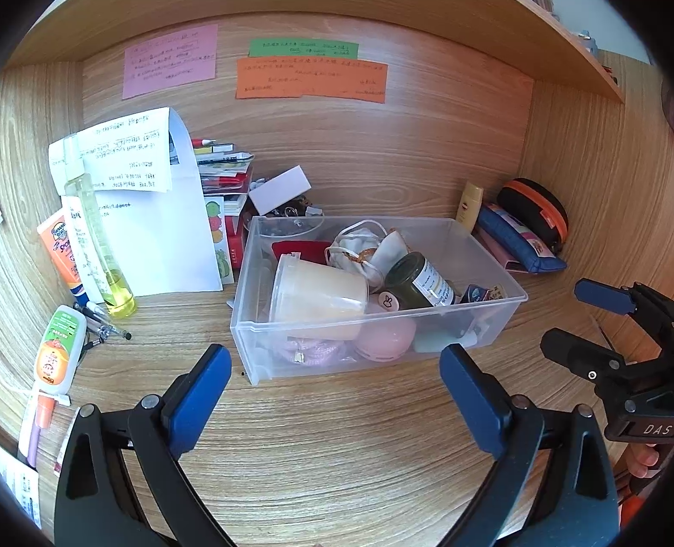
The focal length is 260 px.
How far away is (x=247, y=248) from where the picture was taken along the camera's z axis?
0.738 ft

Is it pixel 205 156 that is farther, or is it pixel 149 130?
pixel 205 156

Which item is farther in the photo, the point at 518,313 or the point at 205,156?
the point at 518,313

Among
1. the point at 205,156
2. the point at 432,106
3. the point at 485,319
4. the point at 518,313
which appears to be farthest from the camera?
the point at 432,106

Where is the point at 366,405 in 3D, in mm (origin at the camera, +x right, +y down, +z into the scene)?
(24, 108, 194)

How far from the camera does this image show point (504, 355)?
23.3 centimetres

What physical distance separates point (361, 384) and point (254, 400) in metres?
0.092

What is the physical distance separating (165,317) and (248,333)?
0.163 meters

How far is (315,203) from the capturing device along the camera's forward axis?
39.0 cm

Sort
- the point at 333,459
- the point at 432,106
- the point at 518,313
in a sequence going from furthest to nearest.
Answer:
the point at 432,106 > the point at 518,313 > the point at 333,459

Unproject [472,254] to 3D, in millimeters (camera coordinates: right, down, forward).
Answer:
(162, -23, 283)

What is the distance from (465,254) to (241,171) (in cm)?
27.2

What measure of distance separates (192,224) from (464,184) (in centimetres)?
44.2

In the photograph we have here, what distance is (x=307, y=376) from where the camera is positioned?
0.213 meters

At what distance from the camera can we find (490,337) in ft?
0.770

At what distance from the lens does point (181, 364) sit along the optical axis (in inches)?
8.06

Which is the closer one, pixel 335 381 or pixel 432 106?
pixel 335 381

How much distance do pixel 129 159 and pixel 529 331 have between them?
463 millimetres

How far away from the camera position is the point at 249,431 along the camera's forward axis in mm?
166

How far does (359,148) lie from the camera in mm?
355

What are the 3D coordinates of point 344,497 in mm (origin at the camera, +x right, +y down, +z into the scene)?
(6, 154, 130)

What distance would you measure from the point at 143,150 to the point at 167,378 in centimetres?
19.8

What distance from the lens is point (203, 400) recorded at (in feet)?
0.257
